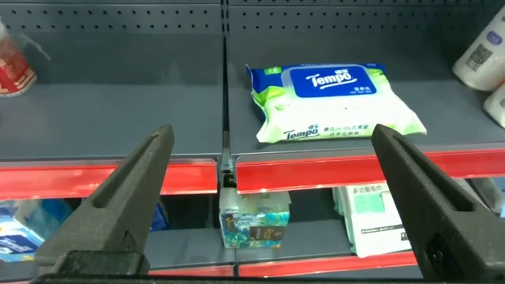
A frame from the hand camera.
Treating the image as a 2D array with row 0 at the bottom, is the red edge strip in a lower-numbered row than the tissue pack? yes
In a NumPy image array indexed as img[row, col] with row 0 at the top, is the row index of the tissue pack smaller than that of the red edge strip? yes
